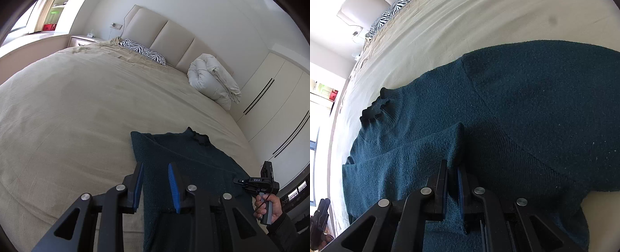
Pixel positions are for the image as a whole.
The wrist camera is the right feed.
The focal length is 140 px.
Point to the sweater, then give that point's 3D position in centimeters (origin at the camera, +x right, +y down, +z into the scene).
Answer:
[533,101], at (5.8, -2.1, 10.4)

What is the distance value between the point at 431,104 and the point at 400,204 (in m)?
0.122

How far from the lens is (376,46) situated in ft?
1.887

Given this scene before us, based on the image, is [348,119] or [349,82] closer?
[348,119]

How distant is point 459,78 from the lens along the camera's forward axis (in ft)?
0.488

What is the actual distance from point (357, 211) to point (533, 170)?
326mm

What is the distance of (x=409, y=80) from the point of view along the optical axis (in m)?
0.195

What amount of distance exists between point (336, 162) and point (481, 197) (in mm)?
571

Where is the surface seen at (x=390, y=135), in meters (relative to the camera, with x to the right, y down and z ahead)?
(-0.113, 0.014, 0.188)

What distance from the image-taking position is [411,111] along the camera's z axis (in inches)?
6.94

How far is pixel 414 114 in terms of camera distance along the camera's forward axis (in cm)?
17.2

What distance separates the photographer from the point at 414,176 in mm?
140

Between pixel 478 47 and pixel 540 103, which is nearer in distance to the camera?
pixel 540 103

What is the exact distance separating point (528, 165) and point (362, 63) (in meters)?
0.954

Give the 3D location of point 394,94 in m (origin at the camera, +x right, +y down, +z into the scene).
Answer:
(-0.117, -0.054, 0.207)

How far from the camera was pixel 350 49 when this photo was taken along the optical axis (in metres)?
1.308

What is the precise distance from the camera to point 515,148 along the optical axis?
104 mm

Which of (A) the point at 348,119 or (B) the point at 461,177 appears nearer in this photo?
(B) the point at 461,177
